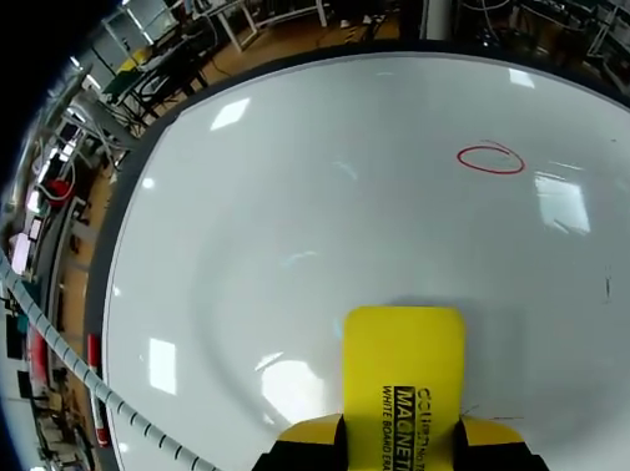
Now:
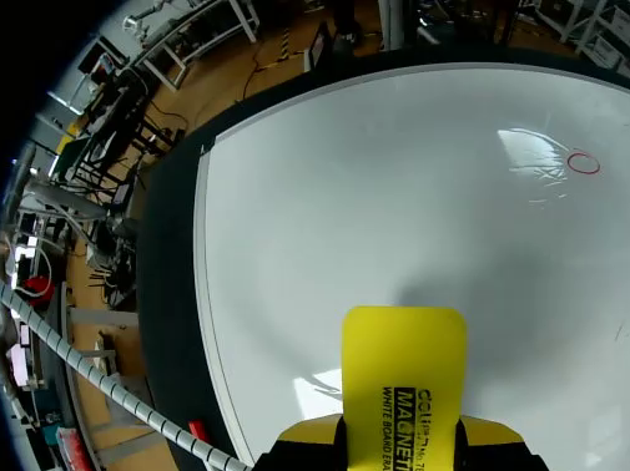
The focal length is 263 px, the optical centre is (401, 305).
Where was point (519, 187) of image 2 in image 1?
[352, 177]
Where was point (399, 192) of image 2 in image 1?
[235, 178]
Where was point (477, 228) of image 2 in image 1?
[273, 221]
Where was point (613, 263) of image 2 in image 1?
[477, 309]
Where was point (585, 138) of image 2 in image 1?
[518, 133]
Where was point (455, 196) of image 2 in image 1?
[274, 184]
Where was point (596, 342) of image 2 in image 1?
hidden
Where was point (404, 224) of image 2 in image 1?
[221, 209]
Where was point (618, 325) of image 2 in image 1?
hidden
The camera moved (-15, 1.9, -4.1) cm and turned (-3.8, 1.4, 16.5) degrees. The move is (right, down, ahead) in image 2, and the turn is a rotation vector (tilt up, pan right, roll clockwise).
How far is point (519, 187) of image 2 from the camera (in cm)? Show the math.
In image 1: (352, 177)
Lens distortion: too large to triangulate
Estimated depth ≈ 18.0 cm
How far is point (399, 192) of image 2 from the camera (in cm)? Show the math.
In image 1: (235, 178)
Lens distortion: too large to triangulate
Estimated depth ≈ 18.3 cm
